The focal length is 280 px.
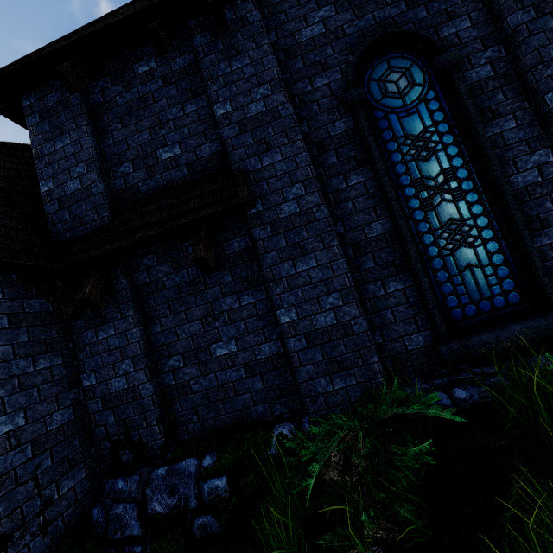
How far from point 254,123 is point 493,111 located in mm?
3088

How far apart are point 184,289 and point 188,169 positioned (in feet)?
5.75

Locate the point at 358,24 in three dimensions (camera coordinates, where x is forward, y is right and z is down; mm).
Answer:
(3885, 1147, -3539)

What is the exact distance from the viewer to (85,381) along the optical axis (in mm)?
3795

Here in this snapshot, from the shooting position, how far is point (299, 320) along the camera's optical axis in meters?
3.46

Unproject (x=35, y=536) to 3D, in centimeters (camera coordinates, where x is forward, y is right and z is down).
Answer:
(291, -254, 274)

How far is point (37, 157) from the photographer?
13.8 ft

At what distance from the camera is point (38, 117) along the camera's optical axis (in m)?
4.25

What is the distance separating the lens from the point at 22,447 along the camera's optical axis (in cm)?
305

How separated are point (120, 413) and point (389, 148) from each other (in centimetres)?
505

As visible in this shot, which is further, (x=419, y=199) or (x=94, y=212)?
(x=94, y=212)

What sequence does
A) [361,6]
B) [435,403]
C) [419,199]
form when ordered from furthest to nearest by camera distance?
[361,6] > [419,199] > [435,403]

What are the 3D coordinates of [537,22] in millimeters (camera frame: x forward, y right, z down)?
(3348, 3154, -3070)

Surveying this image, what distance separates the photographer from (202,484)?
10.3 ft

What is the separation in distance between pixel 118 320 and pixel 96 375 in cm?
80

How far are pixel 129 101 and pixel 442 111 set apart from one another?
4.56 m

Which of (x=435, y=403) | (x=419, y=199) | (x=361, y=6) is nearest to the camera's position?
(x=435, y=403)

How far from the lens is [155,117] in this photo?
4207 millimetres

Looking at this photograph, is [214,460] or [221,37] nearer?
[214,460]

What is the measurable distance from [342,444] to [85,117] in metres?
5.37

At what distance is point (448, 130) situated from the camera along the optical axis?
11.9 ft

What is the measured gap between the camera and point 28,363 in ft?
11.1

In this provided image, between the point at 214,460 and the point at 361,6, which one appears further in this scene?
the point at 361,6
